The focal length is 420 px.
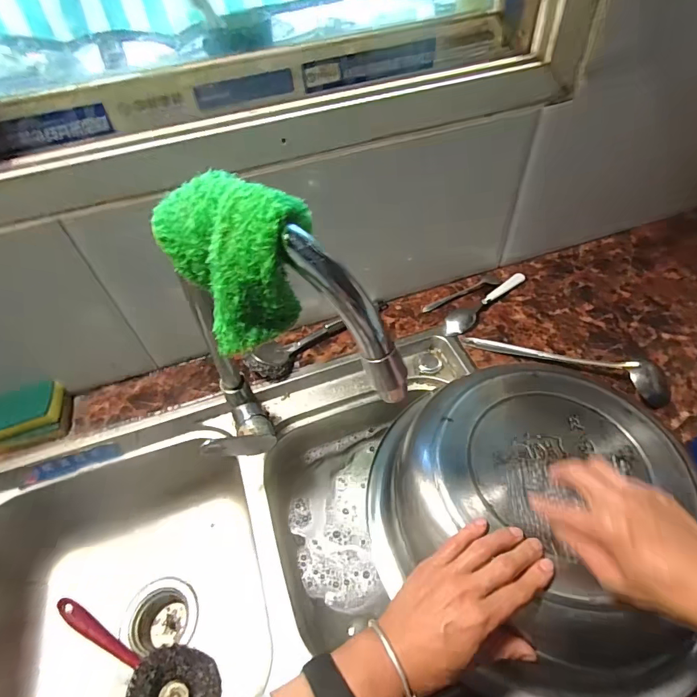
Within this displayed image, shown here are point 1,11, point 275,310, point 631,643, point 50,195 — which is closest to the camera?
point 275,310

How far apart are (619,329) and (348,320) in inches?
21.67

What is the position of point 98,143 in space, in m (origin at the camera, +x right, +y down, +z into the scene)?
(-0.271, -0.222, 0.460)

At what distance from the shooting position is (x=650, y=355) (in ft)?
2.001

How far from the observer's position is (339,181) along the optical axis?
732mm

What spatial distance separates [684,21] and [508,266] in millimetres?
512

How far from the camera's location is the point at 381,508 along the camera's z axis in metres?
0.490

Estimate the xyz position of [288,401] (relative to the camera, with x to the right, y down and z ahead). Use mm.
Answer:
(-88, 78, 625)

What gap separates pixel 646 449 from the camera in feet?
1.333

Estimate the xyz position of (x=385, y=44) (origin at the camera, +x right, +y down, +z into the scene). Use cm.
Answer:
(4.3, -34.9, 48.7)

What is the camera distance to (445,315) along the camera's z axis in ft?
2.238

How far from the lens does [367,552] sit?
563mm

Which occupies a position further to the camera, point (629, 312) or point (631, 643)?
point (629, 312)

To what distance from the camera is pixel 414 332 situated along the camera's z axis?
2.214ft

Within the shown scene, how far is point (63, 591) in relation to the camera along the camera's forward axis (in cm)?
60.7

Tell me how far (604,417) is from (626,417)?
0.021 m

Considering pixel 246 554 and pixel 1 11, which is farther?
pixel 1 11

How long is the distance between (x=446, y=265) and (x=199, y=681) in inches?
28.17

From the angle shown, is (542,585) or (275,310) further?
(542,585)

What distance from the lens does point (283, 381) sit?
2.045 feet

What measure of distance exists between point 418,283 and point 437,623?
0.569 metres

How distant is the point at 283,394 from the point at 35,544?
395 mm

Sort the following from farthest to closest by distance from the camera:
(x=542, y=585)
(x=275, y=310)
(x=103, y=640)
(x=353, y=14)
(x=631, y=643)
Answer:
(x=353, y=14) → (x=103, y=640) → (x=631, y=643) → (x=542, y=585) → (x=275, y=310)
